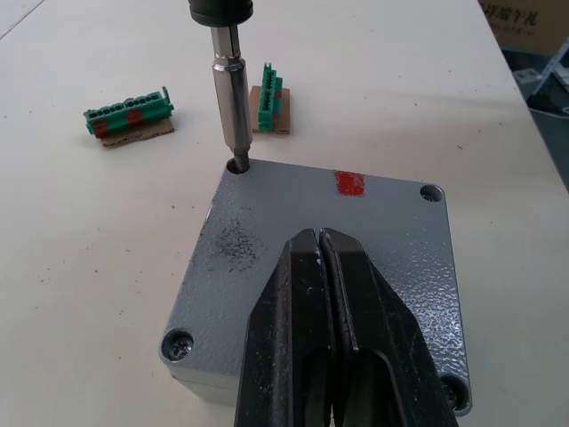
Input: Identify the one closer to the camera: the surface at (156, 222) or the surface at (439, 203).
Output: the surface at (439, 203)
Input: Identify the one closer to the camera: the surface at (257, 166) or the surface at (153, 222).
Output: the surface at (257, 166)
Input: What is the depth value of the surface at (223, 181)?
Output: 126 mm
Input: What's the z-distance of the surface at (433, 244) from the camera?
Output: 109 mm
